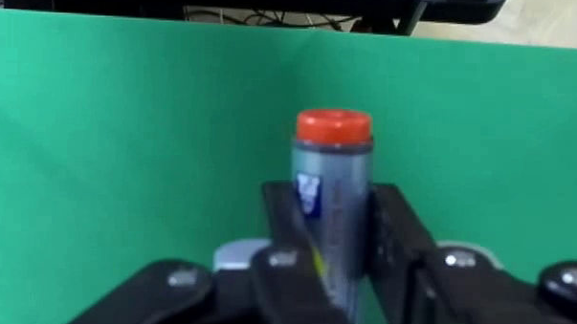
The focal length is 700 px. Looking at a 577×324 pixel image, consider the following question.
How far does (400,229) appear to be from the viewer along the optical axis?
0.483 feet

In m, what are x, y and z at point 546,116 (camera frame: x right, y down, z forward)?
(0.175, -0.032, 0.504)

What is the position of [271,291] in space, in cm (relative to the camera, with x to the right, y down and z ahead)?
(-0.3, 2.2, 11.7)

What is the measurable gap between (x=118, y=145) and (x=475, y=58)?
0.267m

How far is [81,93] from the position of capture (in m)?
0.436

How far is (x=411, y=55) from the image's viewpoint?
1.686 feet

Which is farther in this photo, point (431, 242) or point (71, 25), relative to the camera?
point (71, 25)

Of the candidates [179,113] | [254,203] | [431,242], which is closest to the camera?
[431,242]

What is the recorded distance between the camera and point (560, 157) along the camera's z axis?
19.08 inches

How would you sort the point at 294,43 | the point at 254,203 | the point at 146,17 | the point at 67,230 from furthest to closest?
the point at 146,17, the point at 294,43, the point at 254,203, the point at 67,230

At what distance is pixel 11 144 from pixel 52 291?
0.100 m

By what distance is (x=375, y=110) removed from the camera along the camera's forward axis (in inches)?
18.75

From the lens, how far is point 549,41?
167.5 centimetres

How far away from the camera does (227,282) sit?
129 millimetres

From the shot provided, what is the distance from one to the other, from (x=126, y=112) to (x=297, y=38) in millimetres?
139

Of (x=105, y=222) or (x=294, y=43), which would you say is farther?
(x=294, y=43)

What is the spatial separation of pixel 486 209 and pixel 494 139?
5.9cm

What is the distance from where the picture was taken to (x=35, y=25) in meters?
0.461

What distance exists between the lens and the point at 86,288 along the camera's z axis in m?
0.362

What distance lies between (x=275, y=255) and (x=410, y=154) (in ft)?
1.118

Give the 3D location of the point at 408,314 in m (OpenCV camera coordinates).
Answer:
(0.023, 0.030, 0.143)

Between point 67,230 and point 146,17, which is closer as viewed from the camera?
point 67,230

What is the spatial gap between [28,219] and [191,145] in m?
0.108
